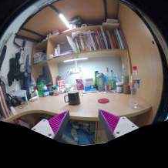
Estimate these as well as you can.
- distance from camera to the black mug at (73, 98)? (in centimetres) A rough figure will do.
- roughly 48 cm
- Estimate how far from the lens pixel (48, 91) is. (in centimetres) A rough figure will do.
- roughly 76 cm
- Depth to the red cap at (135, 68), please. (in centimetres) A rough figure will do.
- roughly 29 cm
